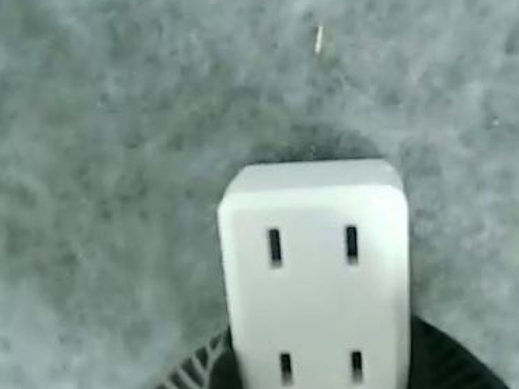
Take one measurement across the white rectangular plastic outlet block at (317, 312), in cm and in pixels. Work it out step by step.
Physical size ≈ 3.1 cm
Opposite edges: (230, 317), (409, 308)
Size in the image = √((409 − 230)² + (317 − 308)²) = 179 px
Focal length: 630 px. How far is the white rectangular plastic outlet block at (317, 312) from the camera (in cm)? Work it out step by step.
Depth = focal length × physical size / size in the image = 630 × 3.1 / 179 = 10.9 cm
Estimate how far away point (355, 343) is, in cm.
10.8
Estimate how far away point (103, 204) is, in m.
0.126
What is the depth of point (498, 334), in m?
0.132
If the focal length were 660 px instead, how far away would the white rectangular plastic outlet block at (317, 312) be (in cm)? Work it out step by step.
Depth = focal length × physical size / size in the image = 660 × 3.1 / 179 = 11.4 cm
